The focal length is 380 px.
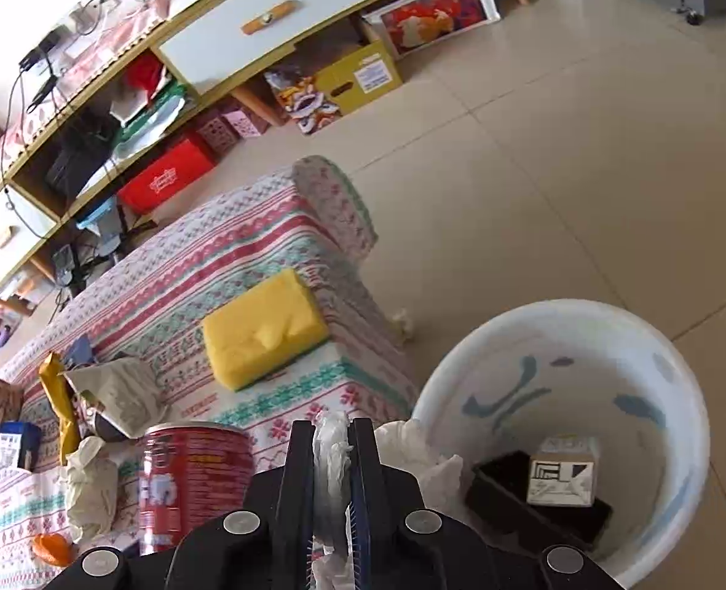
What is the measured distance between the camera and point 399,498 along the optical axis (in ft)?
0.28

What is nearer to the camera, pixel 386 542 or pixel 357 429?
pixel 386 542

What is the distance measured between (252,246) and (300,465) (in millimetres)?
331

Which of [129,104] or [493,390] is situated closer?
[493,390]

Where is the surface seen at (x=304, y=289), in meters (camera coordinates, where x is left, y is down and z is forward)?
(0.046, -0.005, 0.326)

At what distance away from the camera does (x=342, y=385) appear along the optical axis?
290 mm

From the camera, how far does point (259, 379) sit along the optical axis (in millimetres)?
316

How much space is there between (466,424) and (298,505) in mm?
222

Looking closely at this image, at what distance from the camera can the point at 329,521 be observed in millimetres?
95

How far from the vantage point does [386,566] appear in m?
0.07

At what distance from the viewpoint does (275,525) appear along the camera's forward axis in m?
0.07

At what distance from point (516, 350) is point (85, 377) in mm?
359

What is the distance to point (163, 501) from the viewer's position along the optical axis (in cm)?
13.5

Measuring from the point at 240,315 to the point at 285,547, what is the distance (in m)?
0.28

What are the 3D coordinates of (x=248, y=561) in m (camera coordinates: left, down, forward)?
(0.021, 0.050, 0.064)

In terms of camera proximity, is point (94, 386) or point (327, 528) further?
point (94, 386)

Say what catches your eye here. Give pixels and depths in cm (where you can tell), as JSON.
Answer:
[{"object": "dark tray", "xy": [528, 499]}, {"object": "crumpled white tissue", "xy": [332, 474], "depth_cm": 9.8}, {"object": "white bin", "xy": [682, 407], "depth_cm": 19.3}, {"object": "small box", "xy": [562, 471], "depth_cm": 23.8}]

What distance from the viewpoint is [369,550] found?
0.225ft
